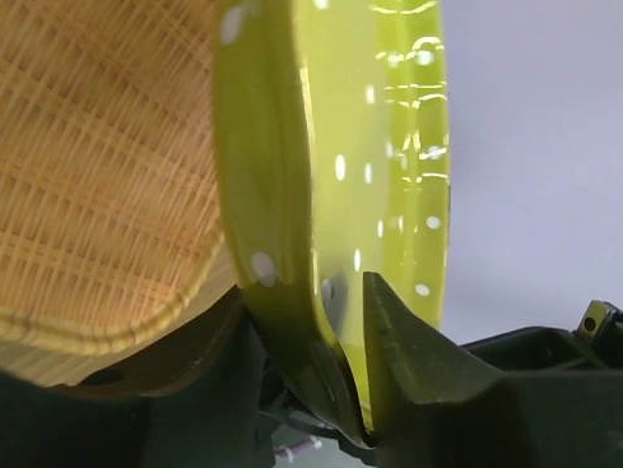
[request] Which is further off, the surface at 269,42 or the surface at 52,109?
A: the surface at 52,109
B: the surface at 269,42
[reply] A
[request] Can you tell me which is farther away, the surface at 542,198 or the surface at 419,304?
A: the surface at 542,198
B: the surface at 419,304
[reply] A
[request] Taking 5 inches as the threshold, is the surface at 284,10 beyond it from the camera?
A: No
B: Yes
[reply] A
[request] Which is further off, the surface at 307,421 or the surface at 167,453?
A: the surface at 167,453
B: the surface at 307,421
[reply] B
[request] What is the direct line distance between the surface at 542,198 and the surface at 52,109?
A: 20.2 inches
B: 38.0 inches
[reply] A
